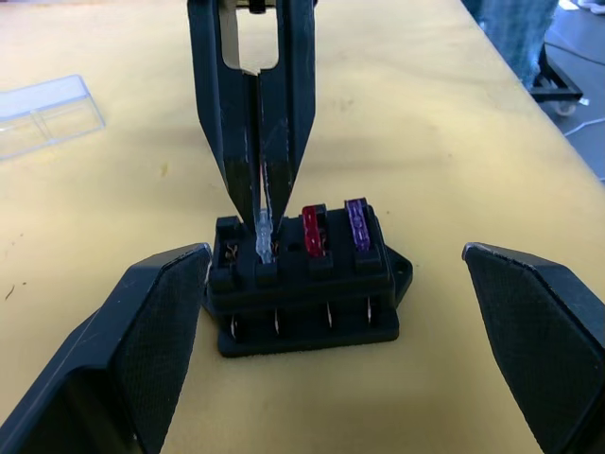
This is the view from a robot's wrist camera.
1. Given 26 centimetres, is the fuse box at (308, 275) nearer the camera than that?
yep
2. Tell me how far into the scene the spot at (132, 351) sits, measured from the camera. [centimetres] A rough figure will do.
approx. 6 centimetres
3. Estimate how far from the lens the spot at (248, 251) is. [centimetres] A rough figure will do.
approx. 13 centimetres
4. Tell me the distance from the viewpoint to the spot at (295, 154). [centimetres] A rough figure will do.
approx. 11 centimetres
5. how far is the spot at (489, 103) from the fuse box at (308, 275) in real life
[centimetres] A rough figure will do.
approx. 19 centimetres
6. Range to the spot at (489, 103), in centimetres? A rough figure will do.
approx. 23 centimetres
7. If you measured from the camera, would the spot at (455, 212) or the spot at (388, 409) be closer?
the spot at (388, 409)
